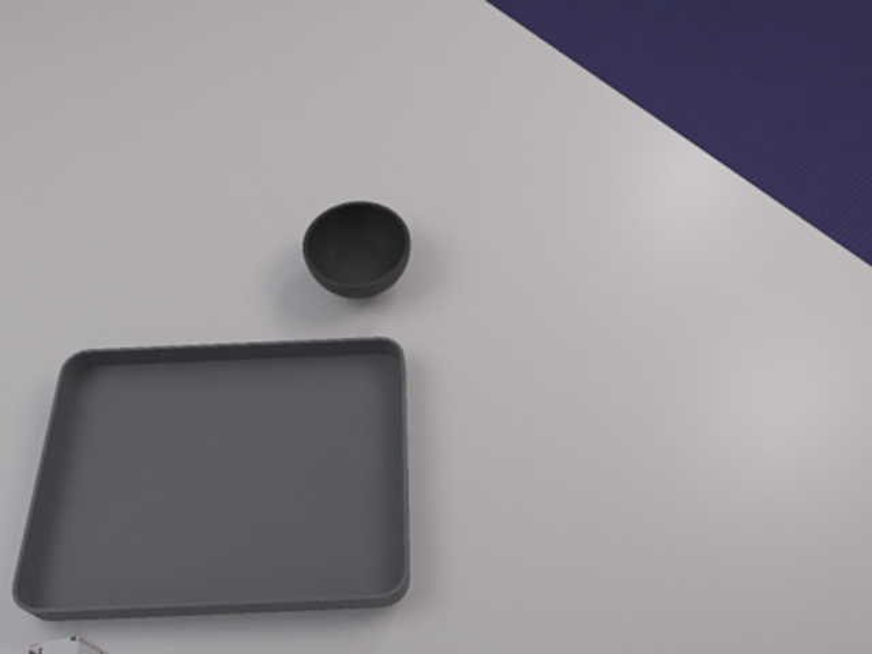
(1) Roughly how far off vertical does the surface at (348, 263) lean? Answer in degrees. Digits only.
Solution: 90
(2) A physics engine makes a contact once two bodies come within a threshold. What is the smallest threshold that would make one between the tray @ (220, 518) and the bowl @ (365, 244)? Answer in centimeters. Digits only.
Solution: 4.1
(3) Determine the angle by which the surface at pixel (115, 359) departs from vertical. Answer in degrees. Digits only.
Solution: 2
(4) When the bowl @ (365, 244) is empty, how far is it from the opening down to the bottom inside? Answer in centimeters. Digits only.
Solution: 4.0
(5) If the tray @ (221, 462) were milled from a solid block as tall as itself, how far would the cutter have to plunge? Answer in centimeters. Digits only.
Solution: 2.4
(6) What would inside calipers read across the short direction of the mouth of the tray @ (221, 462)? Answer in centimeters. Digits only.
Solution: 20.8
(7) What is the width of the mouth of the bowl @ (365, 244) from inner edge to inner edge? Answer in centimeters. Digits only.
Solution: 8.7
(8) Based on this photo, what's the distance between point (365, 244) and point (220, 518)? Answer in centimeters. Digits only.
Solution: 27.9
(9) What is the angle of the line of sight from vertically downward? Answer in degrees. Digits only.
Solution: 32
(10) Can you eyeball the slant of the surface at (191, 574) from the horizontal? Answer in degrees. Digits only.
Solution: 0
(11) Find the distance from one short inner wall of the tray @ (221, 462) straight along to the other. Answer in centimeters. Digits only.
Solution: 27.8
